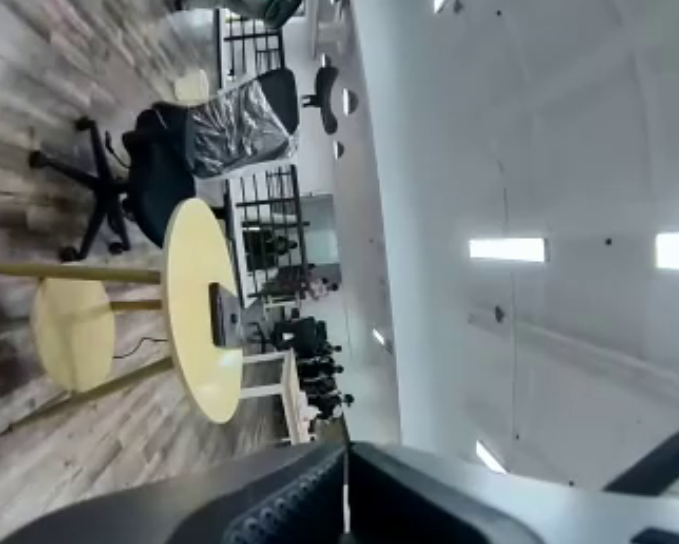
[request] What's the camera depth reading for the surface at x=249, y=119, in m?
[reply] 1.4
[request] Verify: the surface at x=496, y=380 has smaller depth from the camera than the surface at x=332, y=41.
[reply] yes
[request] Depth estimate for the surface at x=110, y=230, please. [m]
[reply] 1.5
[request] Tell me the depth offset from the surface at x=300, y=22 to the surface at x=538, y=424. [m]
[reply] -2.5
